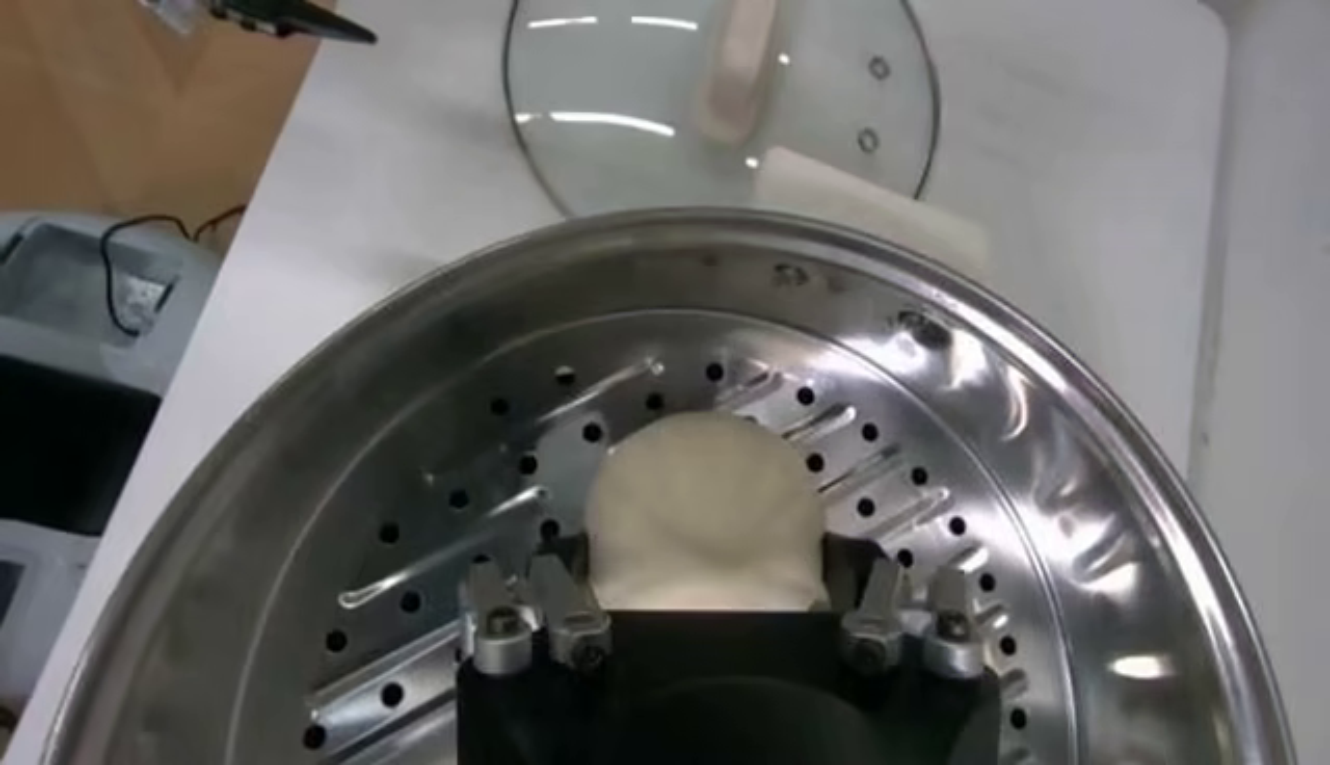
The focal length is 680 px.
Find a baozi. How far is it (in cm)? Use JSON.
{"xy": [697, 512], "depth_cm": 21.4}
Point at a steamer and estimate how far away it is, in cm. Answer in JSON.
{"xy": [1081, 520], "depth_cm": 21.1}
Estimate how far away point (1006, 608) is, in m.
0.238
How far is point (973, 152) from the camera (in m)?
0.459
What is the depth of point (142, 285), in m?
0.855
